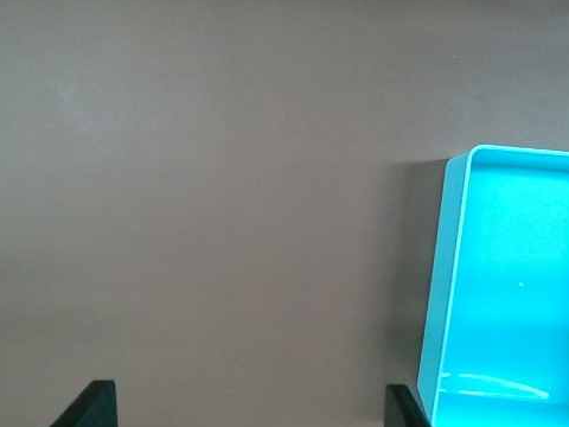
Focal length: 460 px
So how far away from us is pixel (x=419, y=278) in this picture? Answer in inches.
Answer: 22.6
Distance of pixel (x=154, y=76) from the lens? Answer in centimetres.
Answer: 56.7
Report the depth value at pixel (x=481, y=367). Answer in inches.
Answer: 22.8
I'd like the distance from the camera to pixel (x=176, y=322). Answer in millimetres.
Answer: 590
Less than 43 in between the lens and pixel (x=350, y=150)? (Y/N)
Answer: Y
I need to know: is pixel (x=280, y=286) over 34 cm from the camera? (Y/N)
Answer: Y
